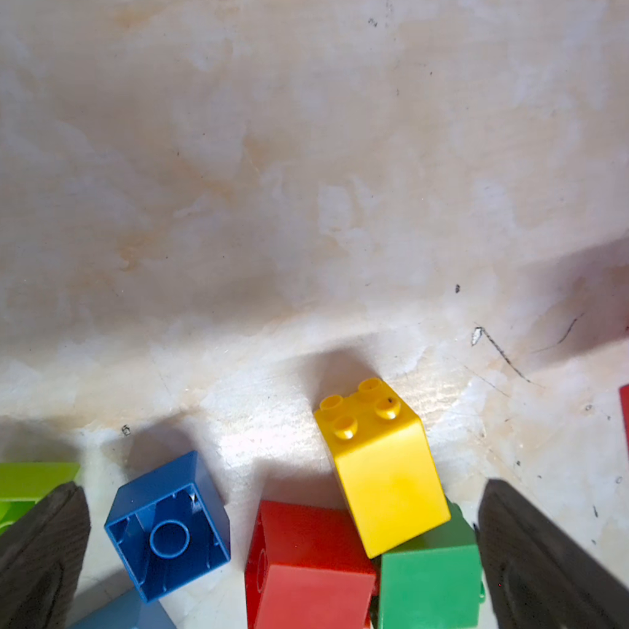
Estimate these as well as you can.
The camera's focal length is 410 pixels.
Input: Starting at the green brick located at 429,596 in the picture, which direction, right or left, leads horizontally to the blue brick located at 167,525?
Output: left
Input: Seen from behind a backlit sign showing this photo, does the yellow brick located at 371,427 appear to the left or right of the blue brick located at 167,525?
Output: left
Input: Suppose a haze effect is added that grows stronger toward the bottom of the picture; which of the yellow brick located at 371,427 or the green brick located at 429,596 looks hazier?
Output: the green brick
Input: Gripper yanks the green brick located at 429,596 sideways, camera view: which way does it go, right or left?
Output: left
Input: For a loop over y counting up from 0 in top-left-origin pixel coordinates, which is reached first, the yellow brick located at 371,427 or the blue brick located at 167,525?
Output: the yellow brick
